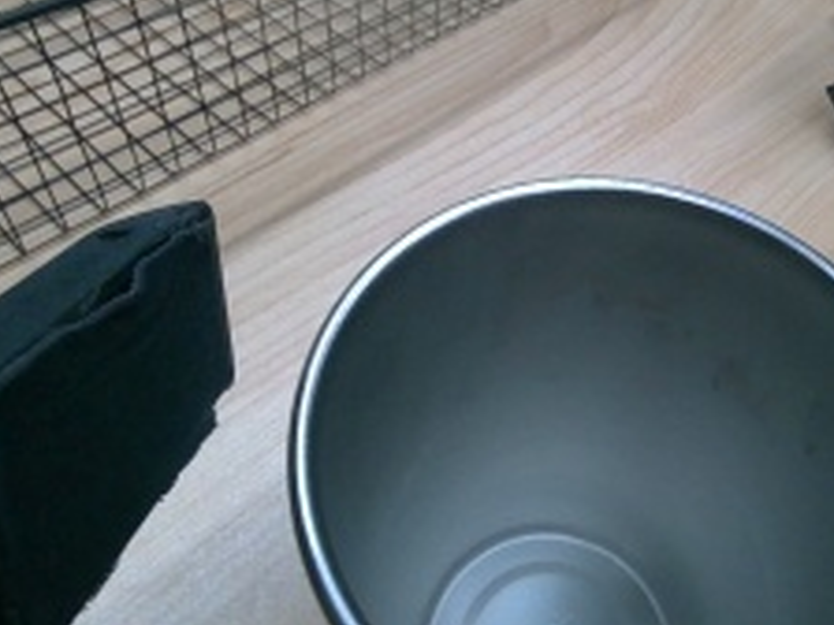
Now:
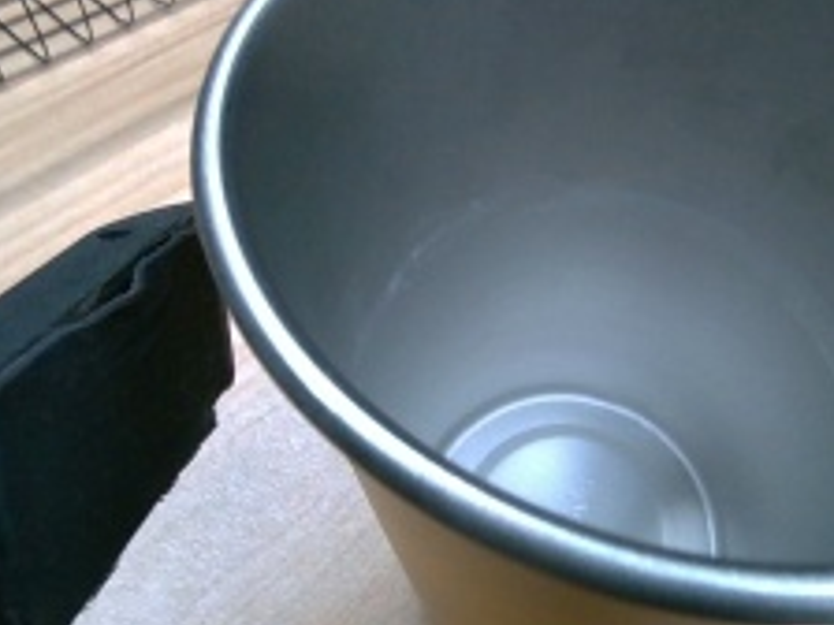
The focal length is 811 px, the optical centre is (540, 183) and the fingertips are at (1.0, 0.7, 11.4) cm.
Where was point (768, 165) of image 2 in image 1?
[708, 382]
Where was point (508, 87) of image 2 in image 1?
[502, 323]
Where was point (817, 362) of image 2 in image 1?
[747, 537]
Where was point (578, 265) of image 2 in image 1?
[559, 440]
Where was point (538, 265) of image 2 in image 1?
[525, 441]
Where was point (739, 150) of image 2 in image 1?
[684, 367]
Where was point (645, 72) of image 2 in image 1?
[611, 309]
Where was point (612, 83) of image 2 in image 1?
[585, 316]
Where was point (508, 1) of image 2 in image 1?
[503, 271]
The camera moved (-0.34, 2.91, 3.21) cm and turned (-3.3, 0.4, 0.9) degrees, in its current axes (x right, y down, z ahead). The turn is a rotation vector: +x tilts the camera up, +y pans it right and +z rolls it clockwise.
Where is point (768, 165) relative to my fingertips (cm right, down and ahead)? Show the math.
In image 1: (708, 382)
Lens distortion: small
Without the rotation = (708, 382) rotated by (3.3, -0.4, -0.9) degrees = (703, 330)
Disparity in y = 330 - 165 = 165 px
Pixels from centre = 330 - 183 = 147 px
Depth = (focal length × move down - pixels from centre × move ahead) / disparity = (811 × 2.91 - 147 × 3.21) / 165 = (2360.01 - 471.87) / 165 = 1888.14 / 165 = 11.4 cm
Right of the camera = (x - centre x) × depth / focal length = (768 - 540) × 11.4 / 811 = 3.2 cm
Down from the camera = (y - centre y) × depth / focal length = (165 - 183) × 11.4 / 811 = -0.3 cm
From the fingertips = (right, down, depth) - fingertips = (3.2, -0.3, 11.4) - (1.0, 0.7, 11.4) = (2.2, -1.0, 0.0) cm
Between the fingers? maybe
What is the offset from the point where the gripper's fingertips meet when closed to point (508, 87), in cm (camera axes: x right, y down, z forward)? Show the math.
In image 1: (502, 323)
Lens distortion: small
Without the rotation = (502, 323) rotated by (3.3, -0.4, -0.9) degrees = (498, 276)
Disparity in y = 276 - 87 = 189 px
Pixels from centre = 276 - 183 = 93 px
Depth = (focal length × move down - pixels from centre × move ahead) / disparity = (811 × 2.91 - 93 × 3.21) / 189 = (2360.01 - 298.53) / 189 = 2061.48 / 189 = 10.9 cm
Right of the camera = (x - centre x) × depth / focal length = (508 - 540) × 10.9 / 811 = -0.4 cm
Down from the camera = (y - centre y) × depth / focal length = (87 - 183) × 10.9 / 811 = -1.3 cm
From the fingertips = (right, down, depth) - fingertips = (-0.4, -1.3, 10.9) - (1.0, 0.7, 11.4) = (-1.4, -2.0, -0.5) cm
Between the fingers? no
